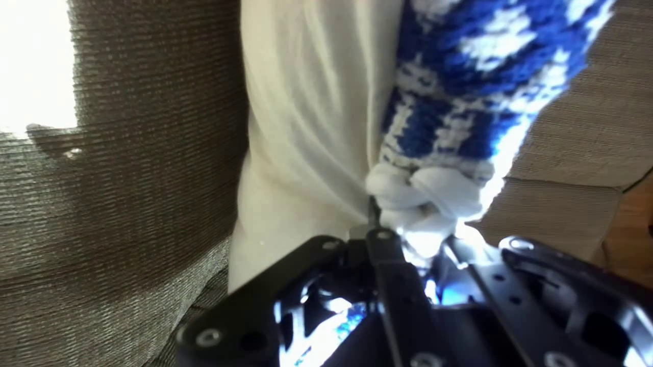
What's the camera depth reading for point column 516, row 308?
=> 86 millimetres
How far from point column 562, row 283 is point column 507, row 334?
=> 41 millimetres
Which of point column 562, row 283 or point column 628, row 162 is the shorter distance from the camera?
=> point column 562, row 283
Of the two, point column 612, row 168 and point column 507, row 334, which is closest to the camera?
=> point column 507, row 334
